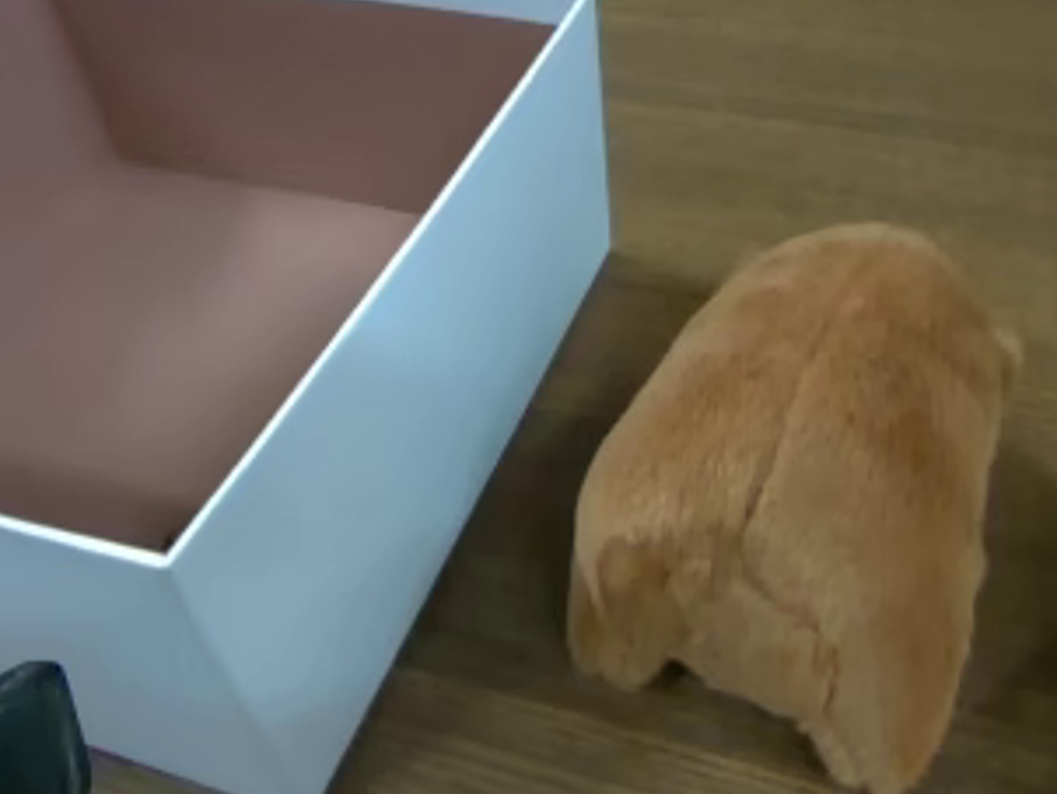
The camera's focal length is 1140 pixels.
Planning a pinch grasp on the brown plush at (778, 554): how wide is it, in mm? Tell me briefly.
roughly 71 millimeters
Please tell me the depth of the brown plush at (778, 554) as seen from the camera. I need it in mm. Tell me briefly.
Its depth is about 196 millimeters.
